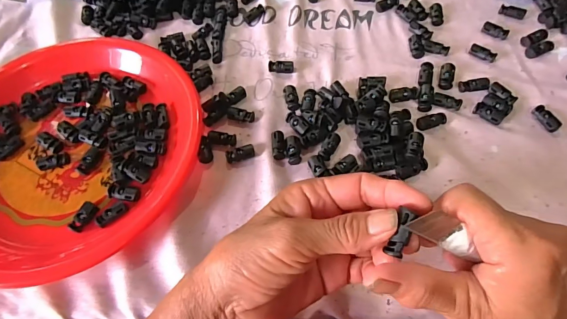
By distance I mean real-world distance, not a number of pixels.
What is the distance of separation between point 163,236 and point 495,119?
0.325 metres

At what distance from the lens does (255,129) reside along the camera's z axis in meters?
0.361

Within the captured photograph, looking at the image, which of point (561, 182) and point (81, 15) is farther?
point (81, 15)

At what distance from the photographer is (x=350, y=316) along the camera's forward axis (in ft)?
0.906

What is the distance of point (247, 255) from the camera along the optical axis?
0.201m

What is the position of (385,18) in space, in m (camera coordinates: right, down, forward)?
(0.121, -0.166, 0.424)

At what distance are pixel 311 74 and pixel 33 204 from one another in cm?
29.6

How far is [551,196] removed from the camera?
12.23 inches

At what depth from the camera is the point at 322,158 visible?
0.332m

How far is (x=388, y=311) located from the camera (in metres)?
0.274

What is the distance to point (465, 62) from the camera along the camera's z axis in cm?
38.1

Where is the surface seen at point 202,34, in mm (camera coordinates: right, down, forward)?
(-94, -145, 420)

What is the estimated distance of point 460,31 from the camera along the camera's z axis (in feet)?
1.330

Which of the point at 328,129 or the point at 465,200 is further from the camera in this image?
the point at 328,129

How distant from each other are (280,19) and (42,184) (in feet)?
1.010

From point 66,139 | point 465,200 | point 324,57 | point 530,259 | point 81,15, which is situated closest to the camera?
point 530,259

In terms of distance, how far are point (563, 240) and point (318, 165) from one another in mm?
188

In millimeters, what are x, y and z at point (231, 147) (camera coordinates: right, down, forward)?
(-51, -12, 353)

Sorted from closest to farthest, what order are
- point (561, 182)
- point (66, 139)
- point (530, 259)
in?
point (530, 259) < point (561, 182) < point (66, 139)

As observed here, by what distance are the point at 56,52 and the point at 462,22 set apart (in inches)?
17.59

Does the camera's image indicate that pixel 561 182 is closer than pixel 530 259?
No

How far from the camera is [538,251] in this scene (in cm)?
17.0

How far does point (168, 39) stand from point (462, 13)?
34.3 centimetres
